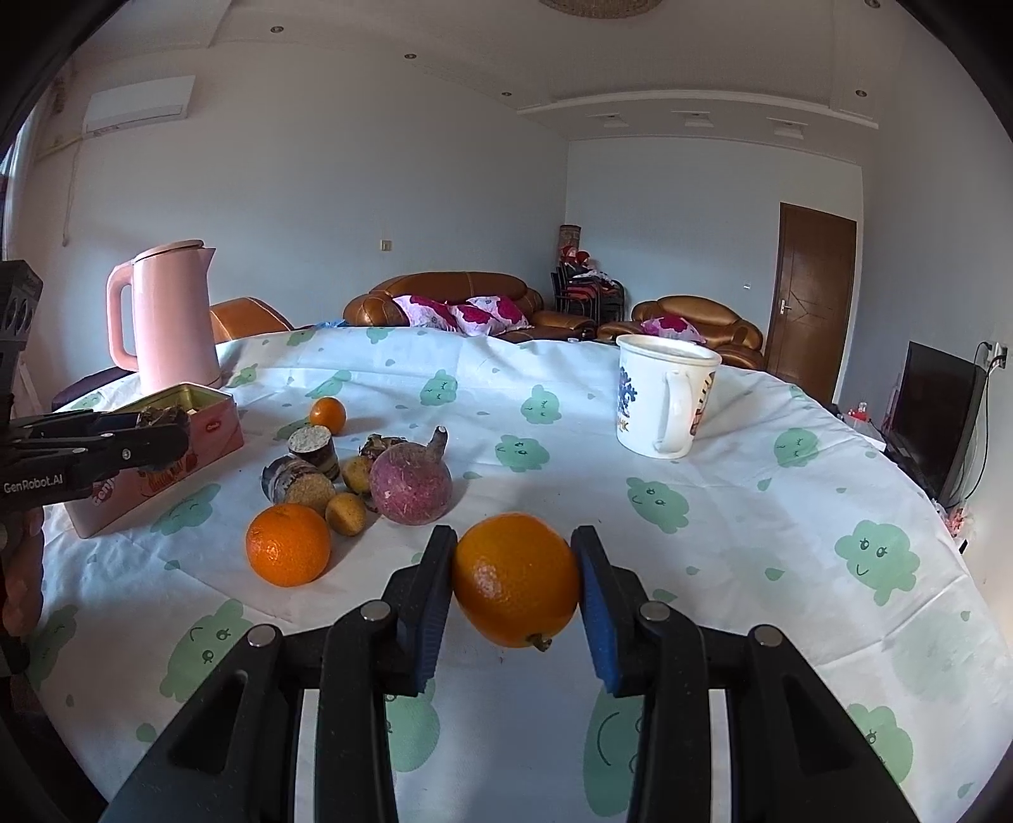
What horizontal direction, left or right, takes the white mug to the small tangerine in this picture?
Left.

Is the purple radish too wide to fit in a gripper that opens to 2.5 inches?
No.

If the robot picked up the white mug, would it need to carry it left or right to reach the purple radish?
Left.

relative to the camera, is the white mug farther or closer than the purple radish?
Farther.

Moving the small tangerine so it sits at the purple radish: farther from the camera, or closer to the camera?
Closer.

